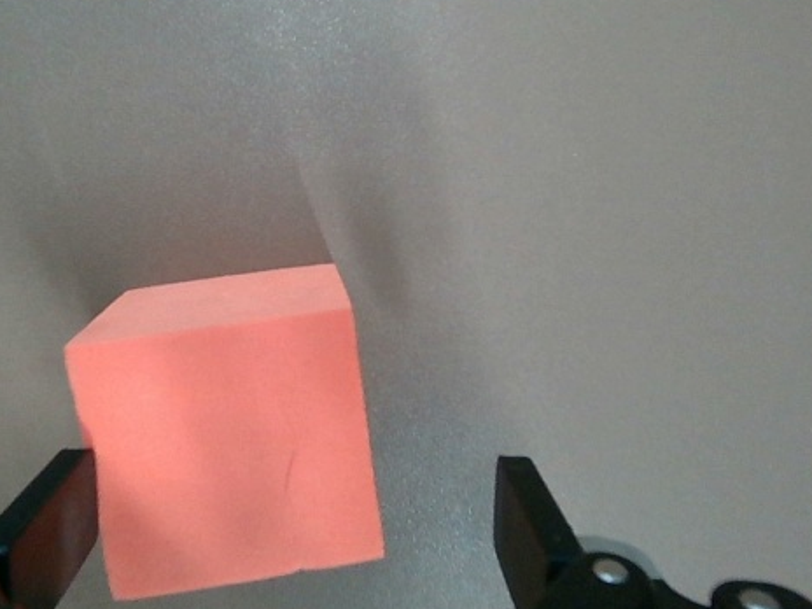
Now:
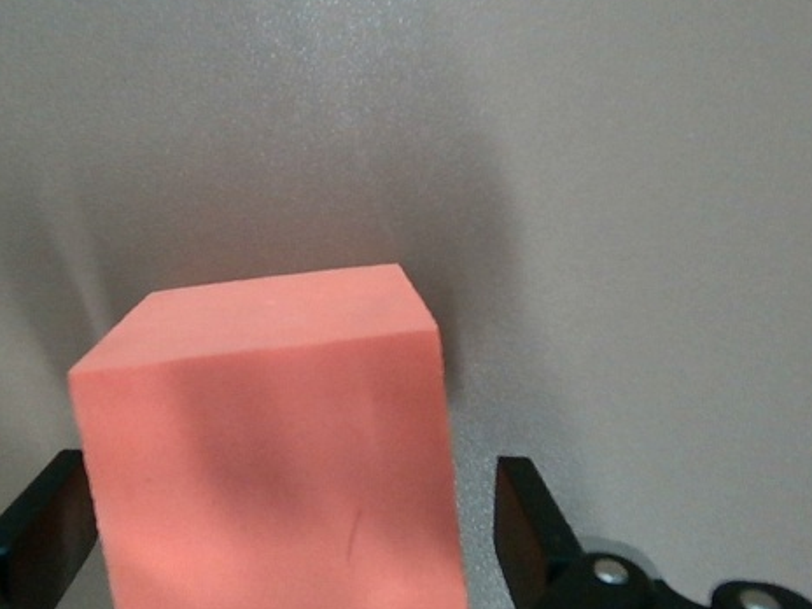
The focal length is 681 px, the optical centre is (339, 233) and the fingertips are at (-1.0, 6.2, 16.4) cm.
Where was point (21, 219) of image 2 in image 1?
[17, 228]
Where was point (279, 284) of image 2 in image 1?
[235, 280]
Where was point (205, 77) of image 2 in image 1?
[174, 109]
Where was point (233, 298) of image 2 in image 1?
[198, 292]
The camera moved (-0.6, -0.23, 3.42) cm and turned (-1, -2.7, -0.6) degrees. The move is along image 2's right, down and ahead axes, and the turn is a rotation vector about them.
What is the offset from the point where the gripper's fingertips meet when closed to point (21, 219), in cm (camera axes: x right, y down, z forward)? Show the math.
Match in image 1: (17, 228)
Lens distortion: small
With the camera's turn undone = (17, 228) rotated by (1, 2.7, 0.6) degrees = (55, 213)
Shift in x = 55 - 21 = 34 px
Pixels from centre = 55 - 339 = -284 px
Depth = (focal length × move right - pixels from centre × move ahead) / shift = (681 × (-0.6) - (-284) × 3.42) / 34 = (-408.6 - (-971.28)) / 34 = 562.68 / 34 = 16.5 cm
Right of the camera = (x - centre x) × depth / focal length = (21 - 339) × 16.5 / 681 = -7.7 cm
Down from the camera = (y - centre y) × depth / focal length = (219 - 233) × 16.5 / 681 = -0.3 cm
From the fingertips = (right, down, depth) - fingertips = (-7.7, -0.3, 16.5) - (-1.0, 6.2, 16.4) = (-6.7, -6.5, 0.1) cm
If I closed now, would that point be between the fingertips? no
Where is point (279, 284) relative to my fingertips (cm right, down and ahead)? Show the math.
Match in image 1: (235, 280)
Lens distortion: small
With the camera's turn undone = (235, 280) rotated by (1, 2.7, 0.6) degrees = (267, 267)
Shift in y = 267 - 284 = -17 px
Pixels from centre = 267 - 233 = 34 px
Depth = (focal length × move down - pixels from centre × move ahead) / shift = (681 × (-0.23) - 34 × 3.42) / (-17) = (-156.63 - 116.28) / (-17) = -272.91 / (-17) = 16.1 cm
Right of the camera = (x - centre x) × depth / focal length = (279 - 339) × 16.1 / 681 = -1.4 cm
Down from the camera = (y - centre y) × depth / focal length = (284 - 233) × 16.1 / 681 = 1.2 cm
From the fingertips = (right, down, depth) - fingertips = (-1.4, 1.2, 16.1) - (-1.0, 6.2, 16.4) = (-0.4, -5.0, -0.3) cm
If I closed now, would that point be between the fingertips? no
